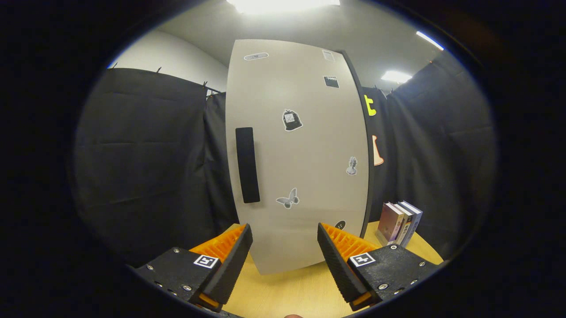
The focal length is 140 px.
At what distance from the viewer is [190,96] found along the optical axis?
0.894 meters

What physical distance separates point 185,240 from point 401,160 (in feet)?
5.945

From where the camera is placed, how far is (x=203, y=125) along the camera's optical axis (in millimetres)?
1024

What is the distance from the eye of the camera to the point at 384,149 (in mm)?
1040

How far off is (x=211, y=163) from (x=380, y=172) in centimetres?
134.1

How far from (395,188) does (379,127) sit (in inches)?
25.26

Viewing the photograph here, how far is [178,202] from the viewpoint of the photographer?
29.49 inches

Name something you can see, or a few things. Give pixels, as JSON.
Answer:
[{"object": "black vertical handle", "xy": [246, 164]}, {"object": "tall pale cabinet", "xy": [296, 145]}, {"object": "wooden table", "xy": [292, 292]}]

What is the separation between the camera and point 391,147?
1031 millimetres

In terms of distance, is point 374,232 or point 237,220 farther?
point 237,220

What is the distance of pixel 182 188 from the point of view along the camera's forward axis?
2.617 feet

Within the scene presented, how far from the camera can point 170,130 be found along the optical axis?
0.745 m

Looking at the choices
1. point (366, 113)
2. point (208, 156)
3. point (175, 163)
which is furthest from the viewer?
point (208, 156)

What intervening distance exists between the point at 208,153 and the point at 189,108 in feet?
1.540

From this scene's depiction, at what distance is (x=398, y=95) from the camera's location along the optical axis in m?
0.883

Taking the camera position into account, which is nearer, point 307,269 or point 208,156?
point 307,269

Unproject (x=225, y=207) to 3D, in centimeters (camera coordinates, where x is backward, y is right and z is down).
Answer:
(-96.6, -45.3, 36.6)

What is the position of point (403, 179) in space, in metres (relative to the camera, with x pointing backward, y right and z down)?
(-0.904, 0.960, 0.144)
